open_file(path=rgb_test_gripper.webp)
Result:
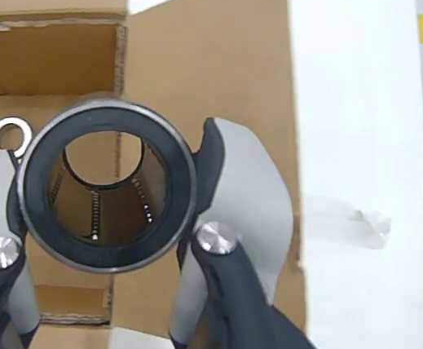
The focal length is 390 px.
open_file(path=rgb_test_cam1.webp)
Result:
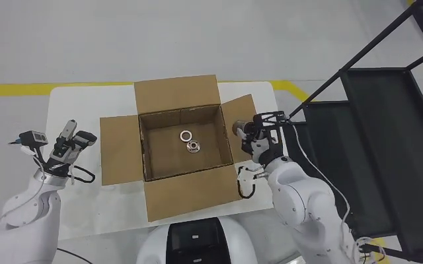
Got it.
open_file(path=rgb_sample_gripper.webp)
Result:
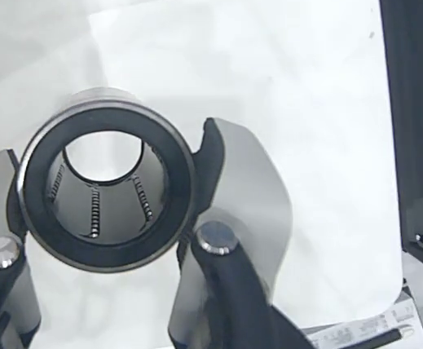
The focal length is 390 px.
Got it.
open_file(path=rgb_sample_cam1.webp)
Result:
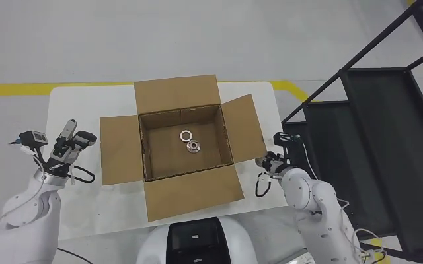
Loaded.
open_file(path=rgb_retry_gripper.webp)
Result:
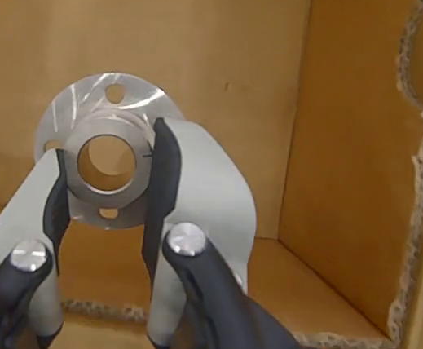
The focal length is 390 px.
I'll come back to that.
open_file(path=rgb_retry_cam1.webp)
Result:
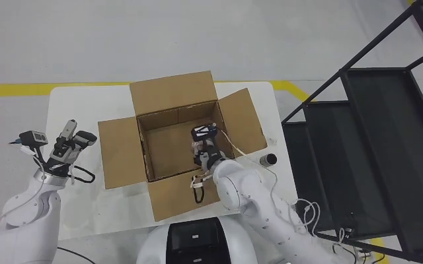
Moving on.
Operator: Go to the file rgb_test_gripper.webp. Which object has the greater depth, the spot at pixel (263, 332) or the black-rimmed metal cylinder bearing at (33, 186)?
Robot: the black-rimmed metal cylinder bearing at (33, 186)
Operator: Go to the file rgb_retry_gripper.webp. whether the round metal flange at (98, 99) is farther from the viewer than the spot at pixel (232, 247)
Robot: yep
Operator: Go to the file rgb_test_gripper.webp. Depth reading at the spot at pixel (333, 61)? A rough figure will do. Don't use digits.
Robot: forty-nine centimetres
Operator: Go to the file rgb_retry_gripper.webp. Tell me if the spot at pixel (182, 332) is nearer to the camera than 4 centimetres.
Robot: nope
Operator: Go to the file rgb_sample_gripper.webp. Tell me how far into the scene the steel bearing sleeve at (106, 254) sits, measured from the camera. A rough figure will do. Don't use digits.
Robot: eleven centimetres
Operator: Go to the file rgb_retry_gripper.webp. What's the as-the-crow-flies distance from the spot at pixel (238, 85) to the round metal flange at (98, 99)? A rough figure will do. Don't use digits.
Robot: eighteen centimetres
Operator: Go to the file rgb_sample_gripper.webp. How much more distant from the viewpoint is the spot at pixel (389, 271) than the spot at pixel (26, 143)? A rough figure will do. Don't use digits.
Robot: six centimetres
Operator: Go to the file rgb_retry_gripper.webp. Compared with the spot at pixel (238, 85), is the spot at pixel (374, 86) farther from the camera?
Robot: nope
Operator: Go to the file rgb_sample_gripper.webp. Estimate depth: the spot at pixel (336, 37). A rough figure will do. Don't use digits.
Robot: twenty-eight centimetres
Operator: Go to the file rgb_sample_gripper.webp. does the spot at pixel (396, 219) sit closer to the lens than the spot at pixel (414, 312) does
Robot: yep
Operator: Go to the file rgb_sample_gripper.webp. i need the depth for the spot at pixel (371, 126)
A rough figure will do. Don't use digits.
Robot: thirty centimetres
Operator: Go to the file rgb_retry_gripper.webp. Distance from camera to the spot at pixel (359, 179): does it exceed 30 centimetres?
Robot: nope
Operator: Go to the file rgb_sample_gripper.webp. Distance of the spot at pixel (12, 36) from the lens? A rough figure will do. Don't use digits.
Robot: twenty-five centimetres
